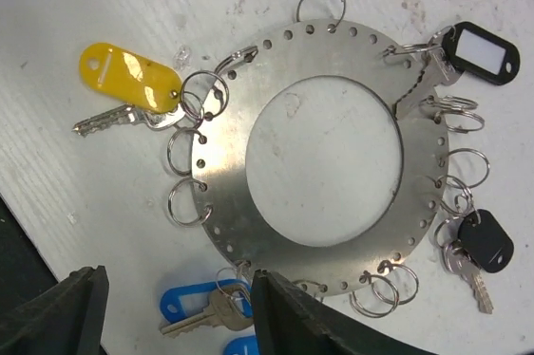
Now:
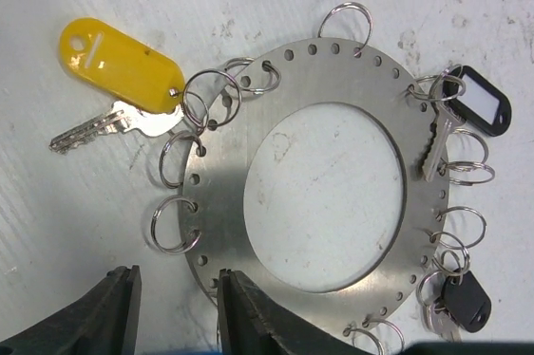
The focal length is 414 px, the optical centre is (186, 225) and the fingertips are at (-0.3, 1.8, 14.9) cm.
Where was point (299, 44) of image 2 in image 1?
[275, 32]
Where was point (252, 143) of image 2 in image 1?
[246, 124]
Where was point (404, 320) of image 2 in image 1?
[422, 263]
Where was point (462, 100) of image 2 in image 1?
[459, 54]
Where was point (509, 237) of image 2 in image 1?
out of view
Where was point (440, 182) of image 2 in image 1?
[437, 130]
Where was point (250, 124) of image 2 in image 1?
[242, 109]
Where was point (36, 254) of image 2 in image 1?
[90, 200]
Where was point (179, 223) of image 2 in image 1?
[193, 200]
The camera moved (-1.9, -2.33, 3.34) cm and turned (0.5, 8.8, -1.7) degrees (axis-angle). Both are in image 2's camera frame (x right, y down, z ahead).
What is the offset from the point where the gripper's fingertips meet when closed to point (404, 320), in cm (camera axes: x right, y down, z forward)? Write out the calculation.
Match in image 1: (422, 263)
Lens distortion: small
Without the rotation = (422, 263) rotated by (-0.5, -8.8, 1.7) degrees = (343, 269)
Parallax in x = 343 - 404 = -61 px
Pixels from centre = 343 - 186 = 157 px
Depth = (focal length × move right - pixels from centre × move ahead) / parallax = (414 × (-1.9) - 157 × 3.34) / (-61) = (-786.6 - 524.38) / (-61) = -1310.98 / (-61) = 21.5 cm
Right of the camera ≈ 11.5 cm
Down from the camera ≈ 5.0 cm
From the fingertips = (right, down, depth) - fingertips = (11.5, 5.0, 21.5) - (-0.3, 1.8, 14.9) = (11.8, 3.2, 6.6) cm
Is that point where the fingertips would close? no
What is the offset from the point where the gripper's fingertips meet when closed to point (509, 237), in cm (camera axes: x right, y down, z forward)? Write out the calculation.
Match in image 1: out of view, so can't triangulate
Depth ≈ 22.5 cm
Right of the camera ≈ 17.9 cm
Down from the camera ≈ 0.7 cm
From the fingertips = (right, down, depth) - fingertips = (17.9, 0.7, 22.5) - (-0.3, 1.8, 14.9) = (18.2, -1.1, 7.6) cm
Is that point where the fingertips would close? no
